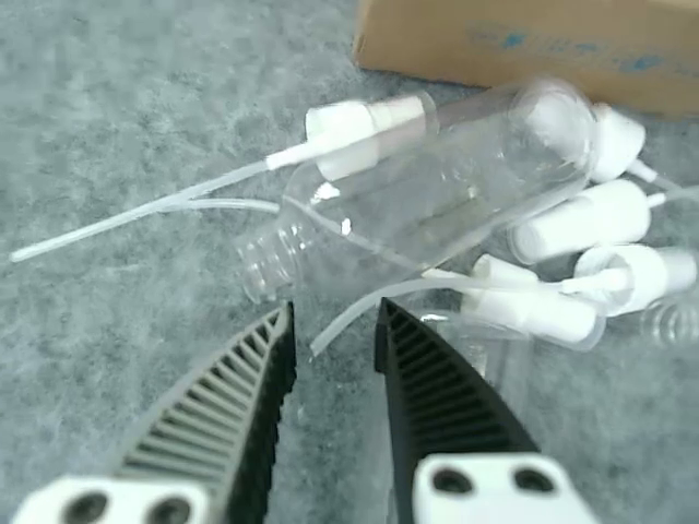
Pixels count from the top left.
Prompt: Camera distance of point (400, 326), in inches? Round it.
Response: 5 inches

Prompt: Where along the depth axis is point (525, 396), counting from the camera, in inches? Round it.
Response: 6 inches

Prompt: I'd like the distance from the camera to point (176, 246). Answer in inches. Round it.
Response: 6 inches

